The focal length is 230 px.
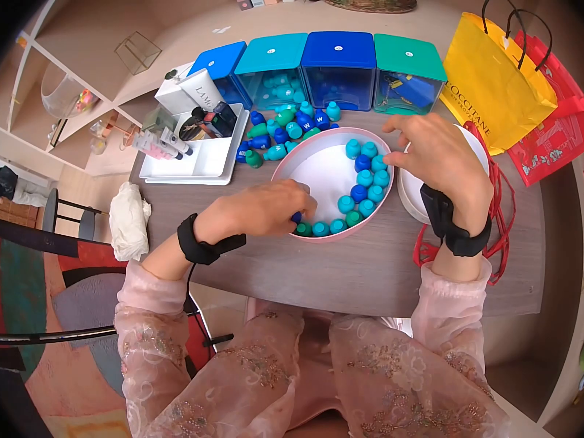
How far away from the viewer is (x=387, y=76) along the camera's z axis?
0.337 m

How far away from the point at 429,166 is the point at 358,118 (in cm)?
27.4

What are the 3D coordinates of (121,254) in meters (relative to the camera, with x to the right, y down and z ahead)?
(-0.378, 0.073, 0.388)

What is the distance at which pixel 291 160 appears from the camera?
359 mm

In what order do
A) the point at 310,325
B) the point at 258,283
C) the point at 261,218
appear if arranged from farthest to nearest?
the point at 310,325, the point at 258,283, the point at 261,218

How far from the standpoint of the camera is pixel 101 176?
1380 millimetres

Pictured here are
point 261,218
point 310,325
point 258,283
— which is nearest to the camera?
point 261,218

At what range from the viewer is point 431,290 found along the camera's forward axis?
0.731ft

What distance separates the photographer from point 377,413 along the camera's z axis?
157 millimetres

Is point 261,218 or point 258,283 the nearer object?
point 261,218

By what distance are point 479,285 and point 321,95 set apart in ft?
1.382

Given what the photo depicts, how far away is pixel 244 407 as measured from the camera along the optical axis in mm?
160

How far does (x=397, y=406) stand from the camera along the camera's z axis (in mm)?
152

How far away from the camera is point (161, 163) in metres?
0.472

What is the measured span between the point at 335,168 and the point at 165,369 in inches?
15.02

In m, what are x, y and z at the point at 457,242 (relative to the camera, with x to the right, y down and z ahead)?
(0.151, 0.020, 0.164)

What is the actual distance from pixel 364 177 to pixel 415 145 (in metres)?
0.148

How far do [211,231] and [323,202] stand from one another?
19.8 centimetres

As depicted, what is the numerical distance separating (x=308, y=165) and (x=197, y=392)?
1.216ft

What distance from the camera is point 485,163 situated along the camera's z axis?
0.929 ft

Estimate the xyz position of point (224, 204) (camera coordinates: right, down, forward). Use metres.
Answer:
(-0.072, -0.015, 0.230)
